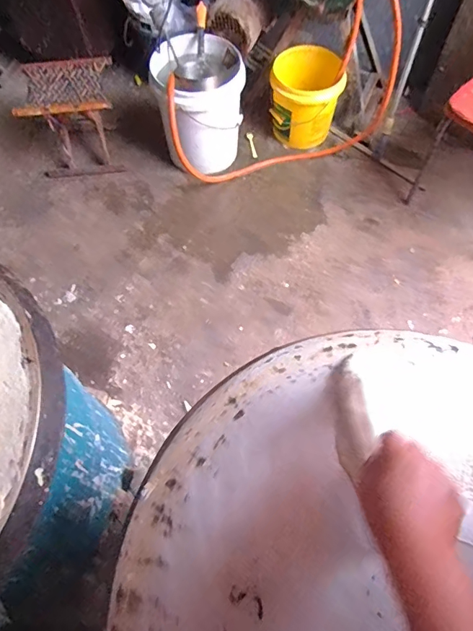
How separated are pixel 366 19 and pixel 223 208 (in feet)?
3.133

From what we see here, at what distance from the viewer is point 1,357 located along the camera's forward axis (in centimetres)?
59.4

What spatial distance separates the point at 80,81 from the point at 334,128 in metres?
1.000

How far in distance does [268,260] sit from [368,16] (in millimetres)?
1098

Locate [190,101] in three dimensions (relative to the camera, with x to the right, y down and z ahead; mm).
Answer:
(-150, -700, 1437)

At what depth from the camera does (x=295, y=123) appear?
164.7 cm

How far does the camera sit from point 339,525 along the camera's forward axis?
1.554ft

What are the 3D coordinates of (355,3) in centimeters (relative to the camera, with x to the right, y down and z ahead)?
(39.2, -102.9, 144.9)

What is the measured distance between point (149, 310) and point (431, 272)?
97.2cm

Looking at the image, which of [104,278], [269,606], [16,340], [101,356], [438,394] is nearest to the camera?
[269,606]

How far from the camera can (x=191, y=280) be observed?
150.3 centimetres

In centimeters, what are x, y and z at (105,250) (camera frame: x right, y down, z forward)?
(-46.7, -23.3, 156.7)

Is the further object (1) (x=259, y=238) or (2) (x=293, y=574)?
(1) (x=259, y=238)

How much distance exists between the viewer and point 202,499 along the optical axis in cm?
49.1

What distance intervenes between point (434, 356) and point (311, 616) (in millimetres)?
336

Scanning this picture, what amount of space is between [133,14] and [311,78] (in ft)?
2.331

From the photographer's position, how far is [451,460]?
1.650 ft

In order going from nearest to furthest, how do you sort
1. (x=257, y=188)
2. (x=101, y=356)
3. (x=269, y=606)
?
(x=269, y=606), (x=101, y=356), (x=257, y=188)

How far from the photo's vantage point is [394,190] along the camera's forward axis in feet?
5.662

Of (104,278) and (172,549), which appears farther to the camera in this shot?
(104,278)

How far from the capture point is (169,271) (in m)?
1.525

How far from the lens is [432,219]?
171.1cm

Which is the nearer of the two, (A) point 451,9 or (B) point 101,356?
(B) point 101,356
